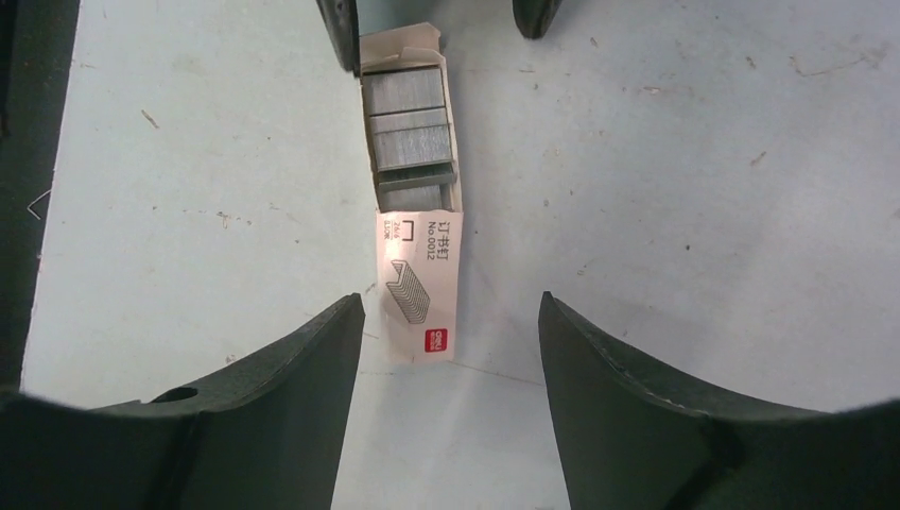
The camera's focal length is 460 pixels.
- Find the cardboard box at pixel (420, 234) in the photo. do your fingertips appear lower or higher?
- lower
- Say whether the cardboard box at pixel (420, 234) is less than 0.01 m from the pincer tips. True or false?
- false
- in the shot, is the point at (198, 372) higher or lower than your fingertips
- lower
